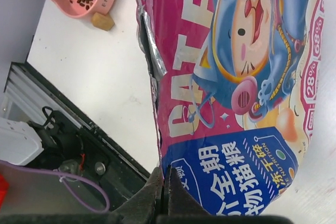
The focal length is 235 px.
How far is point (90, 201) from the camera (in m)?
0.57
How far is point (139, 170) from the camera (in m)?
0.50
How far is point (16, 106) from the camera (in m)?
0.64
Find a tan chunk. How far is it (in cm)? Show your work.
Position in the image: (103, 21)
Edges: (92, 17), (114, 25)
Span in the image = √((114 − 92)² + (25 − 17)²) = 23 px
Real span ≈ 4.4 cm
Distance from the camera = focal length × real span / span in the image = 235 × 4.4 / 23 = 45.0 cm
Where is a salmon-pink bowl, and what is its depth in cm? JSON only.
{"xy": [74, 6], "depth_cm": 47.0}
